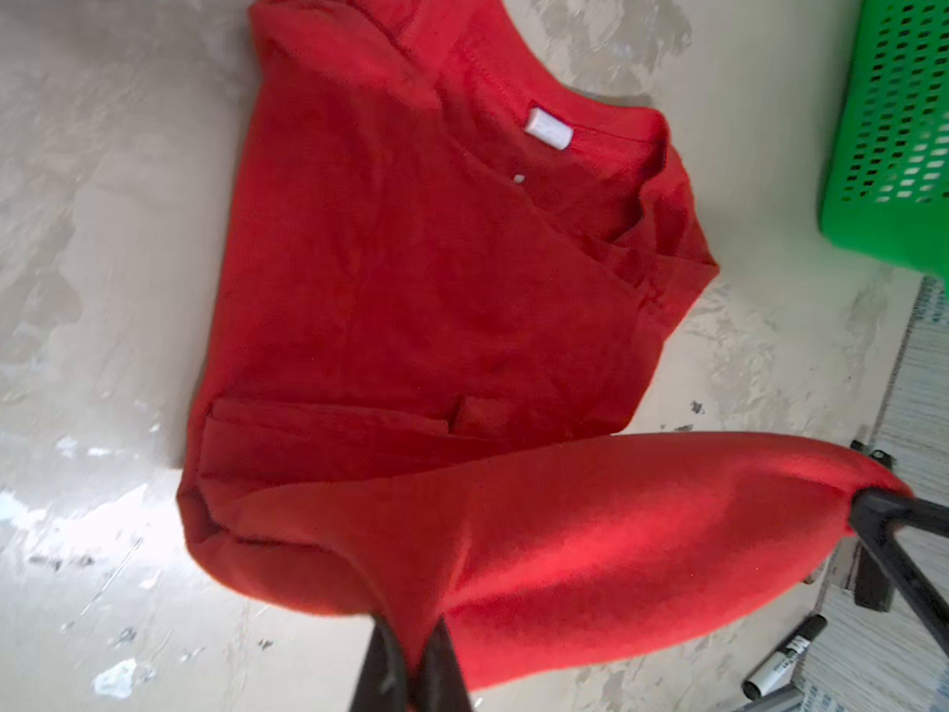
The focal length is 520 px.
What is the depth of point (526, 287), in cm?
26.3
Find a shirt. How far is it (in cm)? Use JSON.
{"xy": [418, 269], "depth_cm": 23.4}
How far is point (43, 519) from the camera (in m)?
0.195
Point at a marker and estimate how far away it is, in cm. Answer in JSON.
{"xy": [785, 655], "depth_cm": 55.5}
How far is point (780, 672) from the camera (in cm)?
54.0
